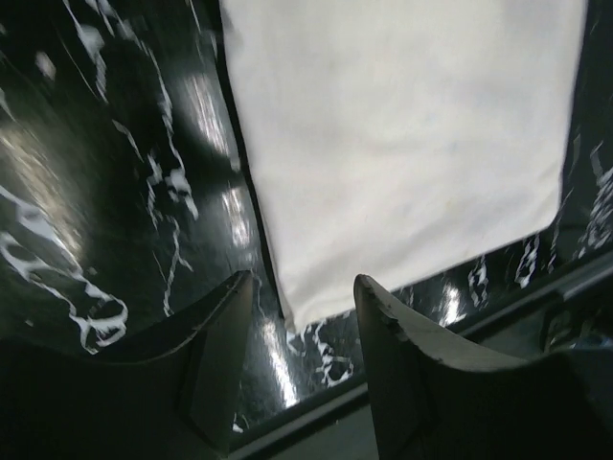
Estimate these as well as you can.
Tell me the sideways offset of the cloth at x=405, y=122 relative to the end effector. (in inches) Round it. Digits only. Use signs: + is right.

2

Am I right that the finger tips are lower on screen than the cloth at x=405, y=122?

yes

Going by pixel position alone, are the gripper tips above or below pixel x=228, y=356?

above

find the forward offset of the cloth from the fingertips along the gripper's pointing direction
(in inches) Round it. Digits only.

4

